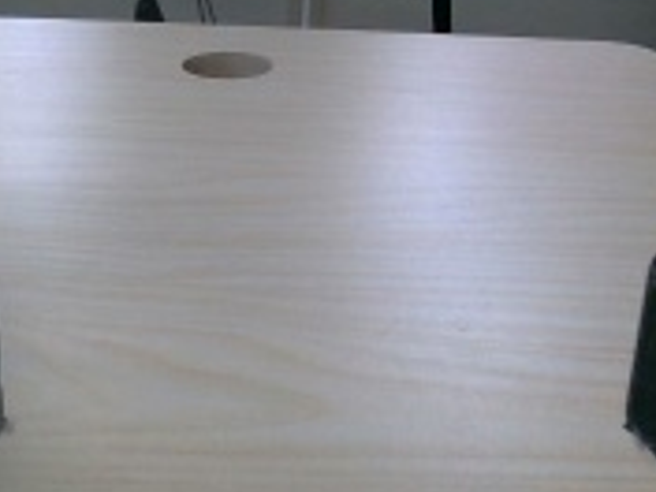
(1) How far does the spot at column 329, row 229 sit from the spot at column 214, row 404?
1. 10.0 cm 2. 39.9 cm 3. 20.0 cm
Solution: 1.
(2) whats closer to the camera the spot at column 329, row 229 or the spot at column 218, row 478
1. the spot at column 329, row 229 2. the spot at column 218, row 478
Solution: 2.
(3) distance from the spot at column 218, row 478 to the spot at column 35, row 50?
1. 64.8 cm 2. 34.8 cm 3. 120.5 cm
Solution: 2.
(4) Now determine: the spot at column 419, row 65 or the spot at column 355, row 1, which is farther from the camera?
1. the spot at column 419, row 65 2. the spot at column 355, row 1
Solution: 2.
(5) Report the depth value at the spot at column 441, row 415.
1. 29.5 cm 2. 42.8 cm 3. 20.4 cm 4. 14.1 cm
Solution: 3.
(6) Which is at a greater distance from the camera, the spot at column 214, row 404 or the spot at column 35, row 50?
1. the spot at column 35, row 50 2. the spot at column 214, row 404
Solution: 1.
